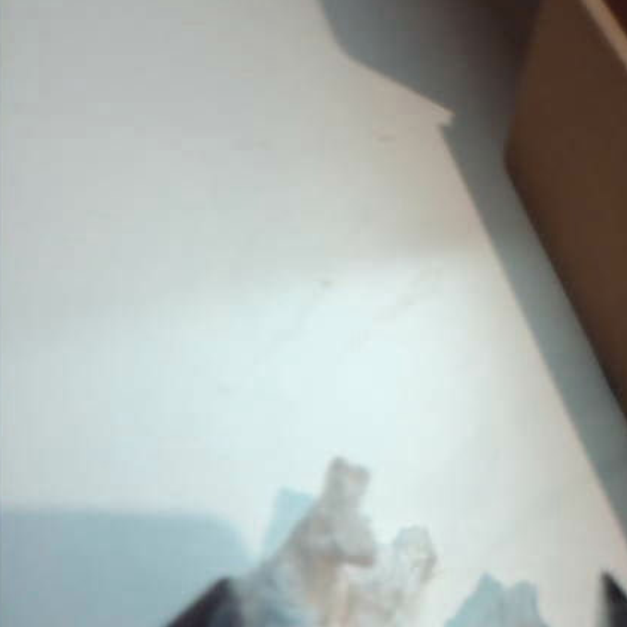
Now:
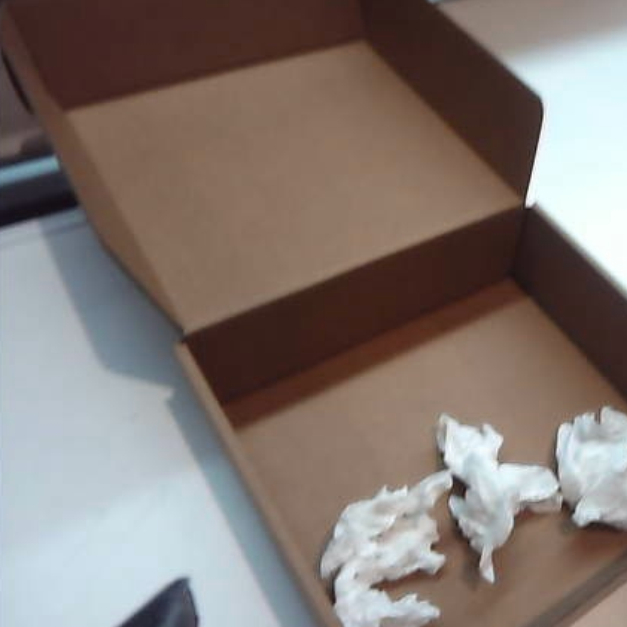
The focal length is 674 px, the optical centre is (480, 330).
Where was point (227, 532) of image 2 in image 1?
[543, 374]
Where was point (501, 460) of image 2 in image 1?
out of view
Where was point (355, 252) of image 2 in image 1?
out of view
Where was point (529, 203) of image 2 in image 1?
out of view
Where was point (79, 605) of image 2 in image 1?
[275, 440]
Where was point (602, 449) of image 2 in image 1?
out of view
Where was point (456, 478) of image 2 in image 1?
out of view
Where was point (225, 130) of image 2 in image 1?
out of view
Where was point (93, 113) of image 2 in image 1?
out of view
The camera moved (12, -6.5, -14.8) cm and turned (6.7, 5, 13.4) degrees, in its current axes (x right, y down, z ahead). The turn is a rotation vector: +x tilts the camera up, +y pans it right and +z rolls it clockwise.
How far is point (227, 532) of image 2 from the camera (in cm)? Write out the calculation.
Match in image 1: (543, 374)
Lens distortion: small
Without the rotation = (543, 374) rotated by (-6.7, -5, -13.4) degrees = (503, 444)
Shift in x = 503 - 227 = 276 px
Pixels from centre = 503 - 480 = 23 px
Depth = (focal length × move right - pixels from centre × move ahead) / shift = (674 × 12 - 23 × (-14.8)) / 276 = (8088 - (-340.4)) / 276 = 8428.4 / 276 = 30.5 cm
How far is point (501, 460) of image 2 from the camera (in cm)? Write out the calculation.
Match in image 1: out of view, so can't triangulate
Estimated depth ≈ 34.4 cm
